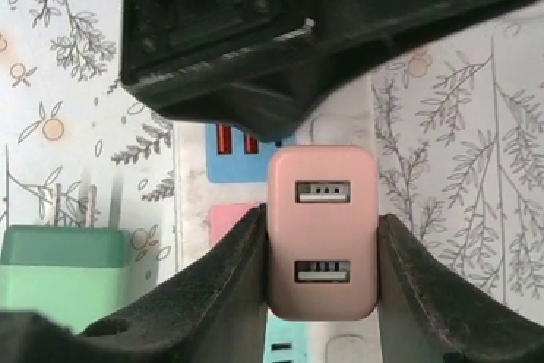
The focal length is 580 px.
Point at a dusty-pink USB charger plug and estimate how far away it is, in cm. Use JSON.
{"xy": [322, 201], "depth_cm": 13.0}
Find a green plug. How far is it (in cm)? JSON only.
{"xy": [66, 274], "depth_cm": 20.0}
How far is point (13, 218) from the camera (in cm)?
22.4
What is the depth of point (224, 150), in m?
0.214
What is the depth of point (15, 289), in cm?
19.6
